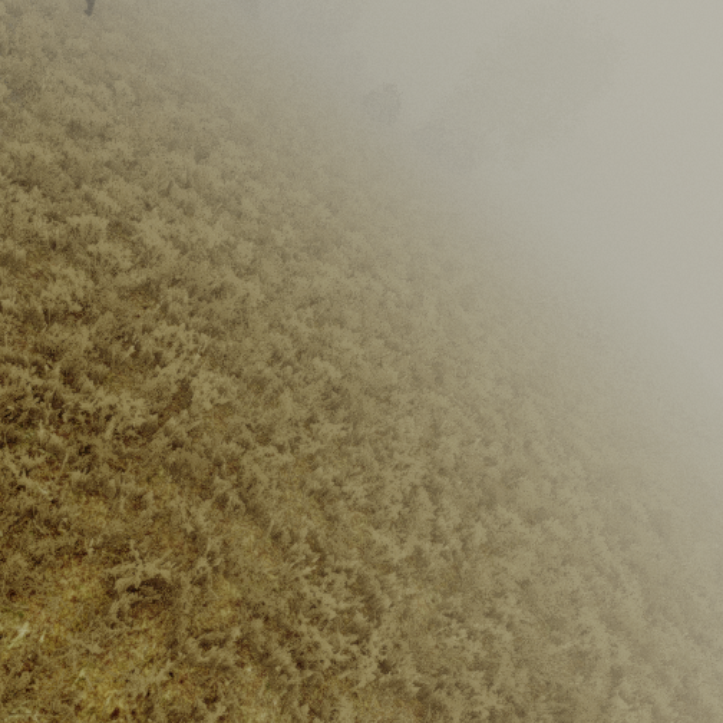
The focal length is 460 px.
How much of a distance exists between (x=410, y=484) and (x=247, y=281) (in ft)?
15.7

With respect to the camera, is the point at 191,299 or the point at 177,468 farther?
the point at 191,299

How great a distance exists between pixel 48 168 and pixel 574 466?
506 inches

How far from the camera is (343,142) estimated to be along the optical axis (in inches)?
887

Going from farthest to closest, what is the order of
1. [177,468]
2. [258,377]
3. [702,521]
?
[702,521] → [258,377] → [177,468]

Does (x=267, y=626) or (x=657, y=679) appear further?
(x=657, y=679)

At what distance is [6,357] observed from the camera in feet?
16.4

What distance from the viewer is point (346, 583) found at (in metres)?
5.69

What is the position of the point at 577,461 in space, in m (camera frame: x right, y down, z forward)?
(5.23, 2.43, 11.45)

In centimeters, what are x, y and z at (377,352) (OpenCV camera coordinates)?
(32, -19, 947)

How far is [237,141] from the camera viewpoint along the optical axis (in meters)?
13.8

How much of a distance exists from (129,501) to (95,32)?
595 inches

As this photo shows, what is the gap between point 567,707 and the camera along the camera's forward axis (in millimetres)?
5894

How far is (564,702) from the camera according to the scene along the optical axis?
19.8 ft

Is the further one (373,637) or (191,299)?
(191,299)

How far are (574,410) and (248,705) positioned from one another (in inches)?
492

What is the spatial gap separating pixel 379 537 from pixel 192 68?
17.6m

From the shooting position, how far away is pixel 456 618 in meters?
6.35

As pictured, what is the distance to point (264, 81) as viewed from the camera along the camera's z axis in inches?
856

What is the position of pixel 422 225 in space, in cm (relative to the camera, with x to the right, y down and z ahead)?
(260, -586, 2009)

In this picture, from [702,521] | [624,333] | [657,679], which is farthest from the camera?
[624,333]

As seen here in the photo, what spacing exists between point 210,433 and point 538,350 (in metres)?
13.8
